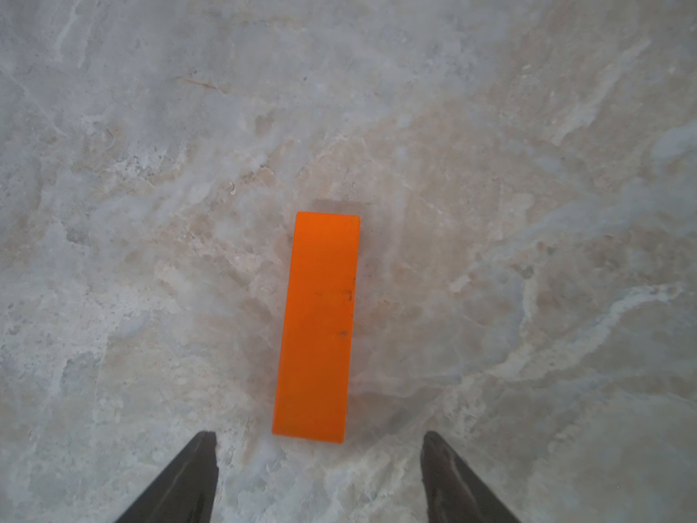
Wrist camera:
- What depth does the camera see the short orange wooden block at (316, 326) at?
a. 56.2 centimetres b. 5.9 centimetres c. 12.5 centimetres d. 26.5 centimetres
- c.
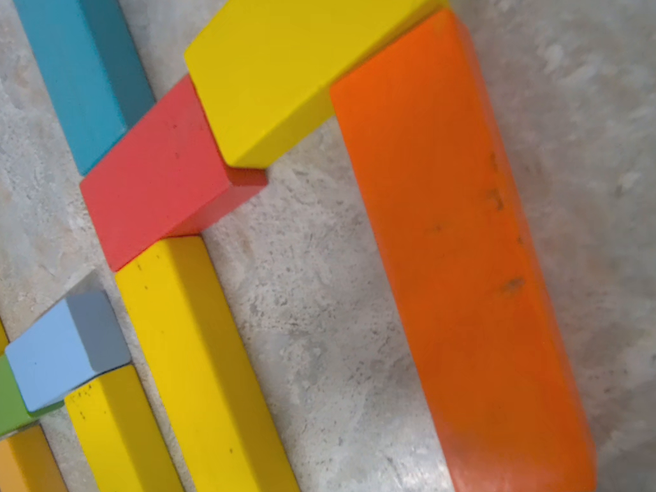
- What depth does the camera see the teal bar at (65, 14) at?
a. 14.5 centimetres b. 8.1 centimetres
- a.
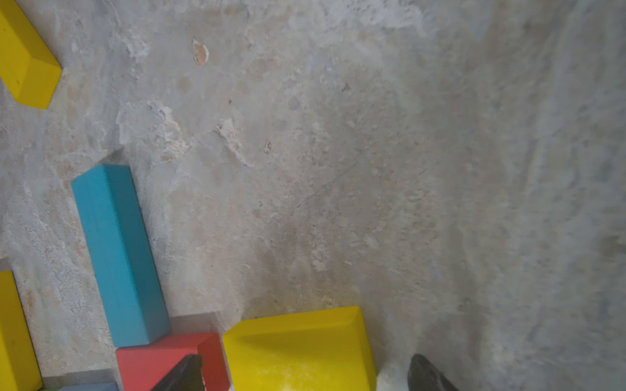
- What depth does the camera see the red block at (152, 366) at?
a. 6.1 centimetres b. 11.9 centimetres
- b.
